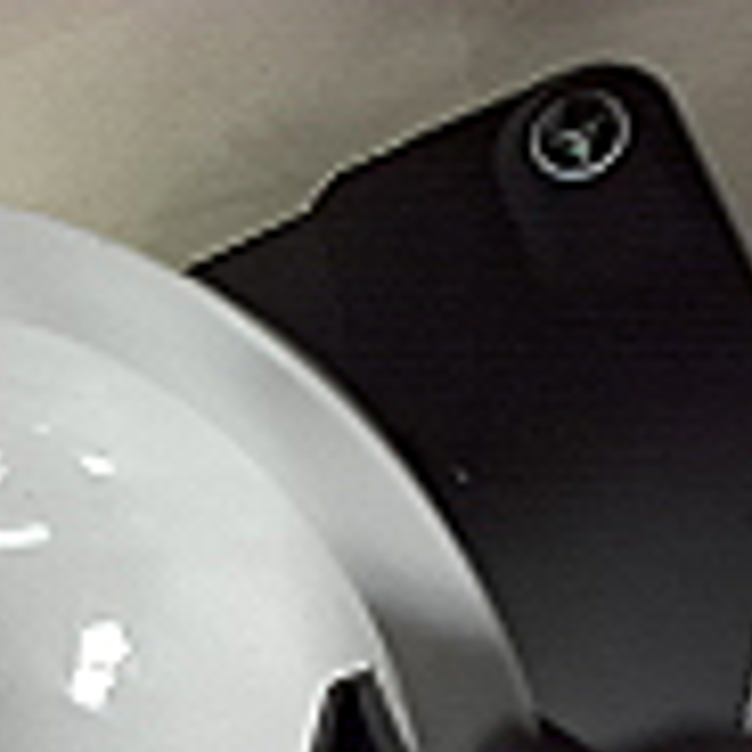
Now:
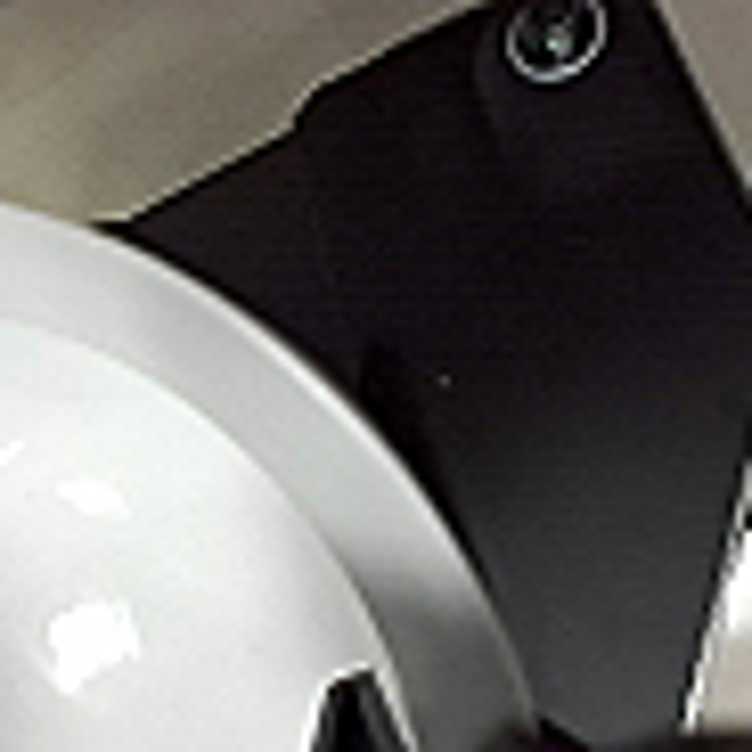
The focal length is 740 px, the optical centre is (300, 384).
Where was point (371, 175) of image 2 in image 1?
[391, 260]
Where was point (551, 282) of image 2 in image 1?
[571, 376]
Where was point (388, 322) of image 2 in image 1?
[403, 408]
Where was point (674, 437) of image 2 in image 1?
[698, 544]
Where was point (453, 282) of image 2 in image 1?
[471, 370]
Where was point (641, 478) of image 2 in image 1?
[664, 585]
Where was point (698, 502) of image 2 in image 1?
[724, 615]
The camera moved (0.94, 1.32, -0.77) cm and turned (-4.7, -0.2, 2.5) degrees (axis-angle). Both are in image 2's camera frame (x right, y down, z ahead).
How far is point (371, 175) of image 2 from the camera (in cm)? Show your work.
Same point in image 1: (391, 260)
Lens distortion: small
Corrected for the turn = (391, 260) rotated by (4.7, 0.2, -2.5) degrees = (388, 193)
Disparity in y = 193 - 175 = 18 px
Pixels from centre = 193 - 384 = -191 px
Depth = (focal length × move down - pixels from centre × move ahead) / disparity = (740 × 1.32 - (-191) × (-0.77)) / 18 = (976.8 - 147.07) / 18 = 829.73 / 18 = 46.1 cm
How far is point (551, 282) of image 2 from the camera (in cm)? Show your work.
Same point in image 1: (571, 376)
Lens distortion: small
Corrected for the turn = (571, 376) rotated by (4.7, 0.2, -2.5) degrees = (573, 303)
Disparity in x = 573 - 551 = 22 px
Pixels from centre = 573 - 300 = 273 px
Depth = (focal length × move right - pixels from centre × move ahead) / disparity = (740 × 0.94 - 273 × (-0.77)) / 22 = (695.6 - (-210.21)) / 22 = 905.81 / 22 = 41.2 cm
